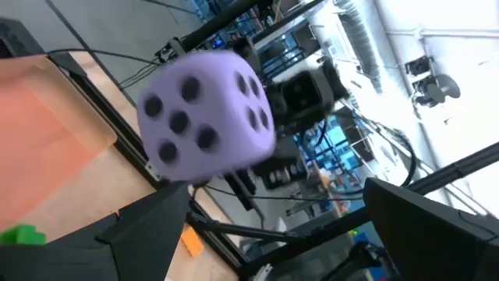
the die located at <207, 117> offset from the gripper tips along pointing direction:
2.2 inches
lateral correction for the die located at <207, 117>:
left
